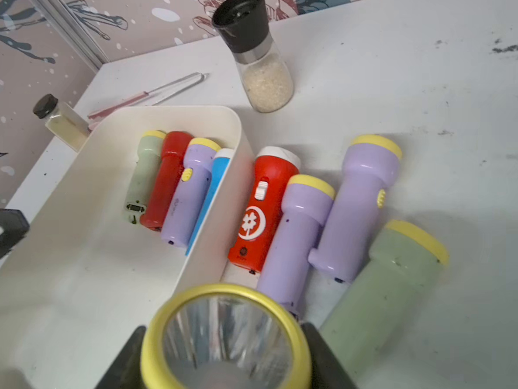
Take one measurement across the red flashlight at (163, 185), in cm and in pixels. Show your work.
Physical span ~ 12.2 cm
Edge pixels: (151, 228), (180, 131)
Span in pixels = sqrt((180 - 151)**2 + (228 - 131)**2) = 101 px
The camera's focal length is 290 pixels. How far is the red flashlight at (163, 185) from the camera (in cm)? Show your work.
Distance from the camera = focal length * physical span / span in pixels = 290 * 12.2 / 101 = 35.0 cm
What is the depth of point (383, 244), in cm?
21.6
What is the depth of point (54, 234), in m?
0.386
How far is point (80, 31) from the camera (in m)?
0.743
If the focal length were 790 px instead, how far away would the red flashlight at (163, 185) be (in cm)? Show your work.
Distance from the camera = focal length * physical span / span in pixels = 790 * 12.2 / 101 = 95.4 cm
